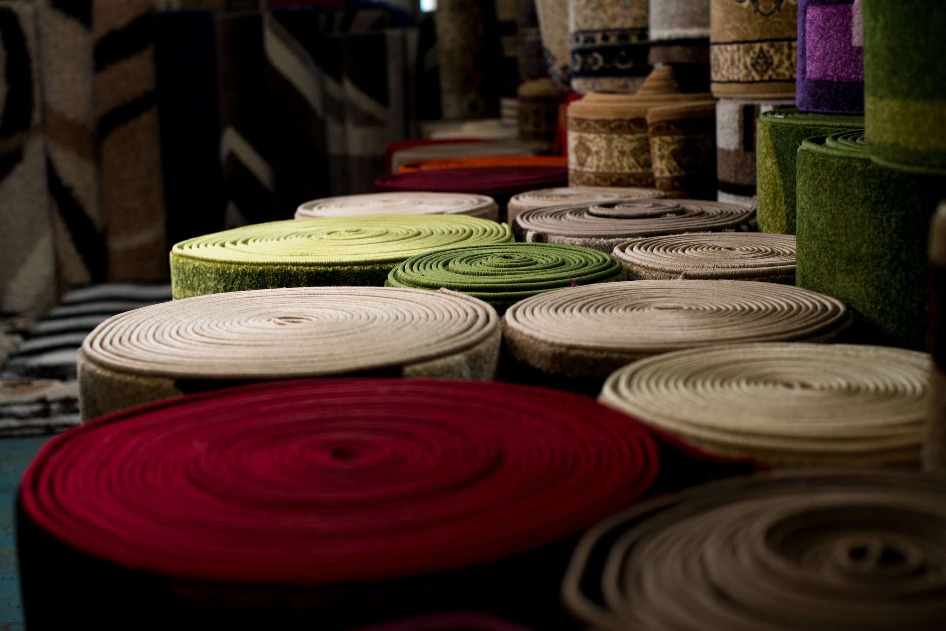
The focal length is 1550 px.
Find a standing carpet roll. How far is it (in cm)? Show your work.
Position in the image: (318, 252)
Edge pixels: (173, 269), (508, 226)
Span in the image = sqrt((508 - 173)^2 + (269 - 226)^2) = 338 px
True span ≈ 44.0 cm
Distance from the camera = focal length * true span / span in the image = 1550 * 44.0 / 338 = 201.8 cm
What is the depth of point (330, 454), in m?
1.27
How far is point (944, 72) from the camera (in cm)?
127.3
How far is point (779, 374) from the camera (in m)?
1.38
